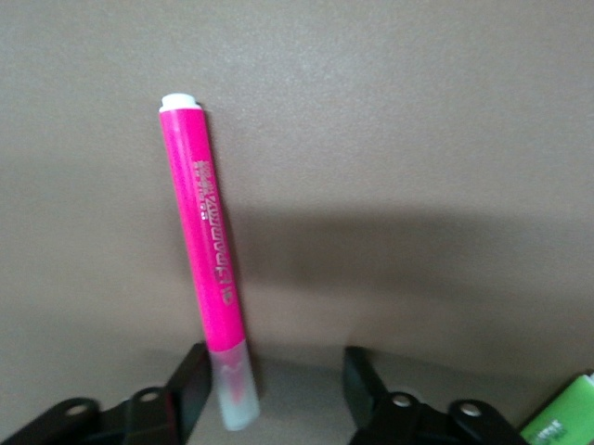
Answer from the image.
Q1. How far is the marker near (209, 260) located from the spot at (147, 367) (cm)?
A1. It's about 6.7cm.

